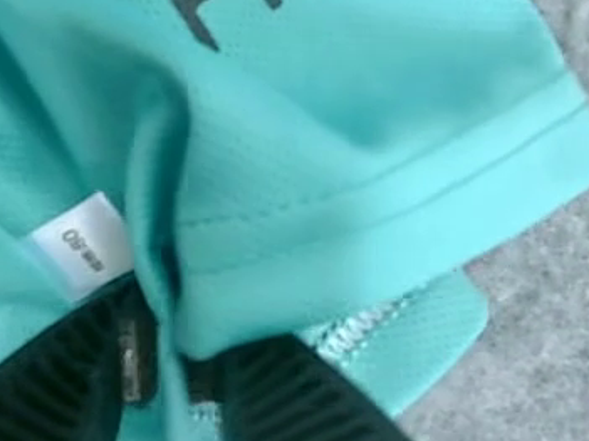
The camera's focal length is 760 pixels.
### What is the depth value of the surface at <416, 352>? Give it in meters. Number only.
0.142

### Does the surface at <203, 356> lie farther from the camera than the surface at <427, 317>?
Nope

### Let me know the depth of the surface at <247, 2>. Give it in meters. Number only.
0.125

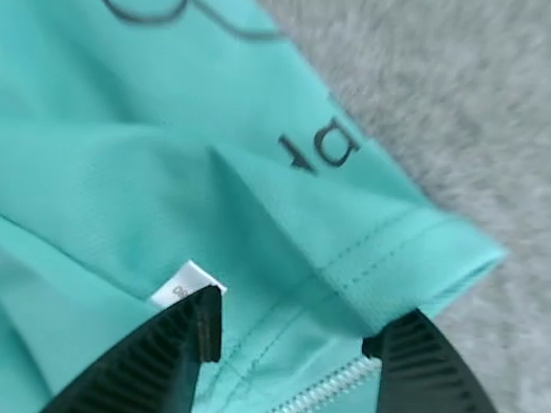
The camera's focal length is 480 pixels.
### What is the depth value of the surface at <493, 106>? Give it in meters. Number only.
0.167

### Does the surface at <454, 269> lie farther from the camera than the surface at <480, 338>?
Nope

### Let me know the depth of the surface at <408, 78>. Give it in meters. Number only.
0.164

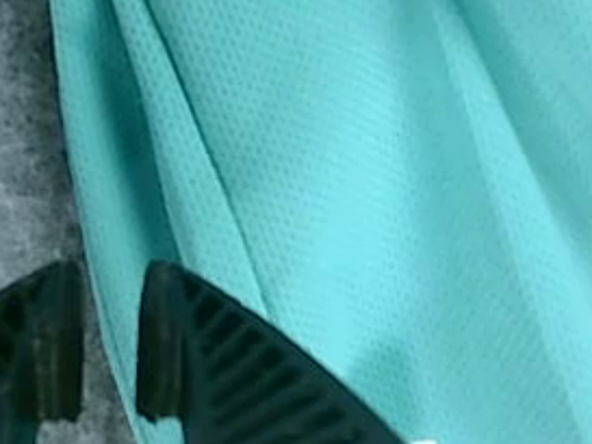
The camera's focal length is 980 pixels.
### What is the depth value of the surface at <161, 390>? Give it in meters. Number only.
0.115

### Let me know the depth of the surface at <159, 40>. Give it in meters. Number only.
0.136

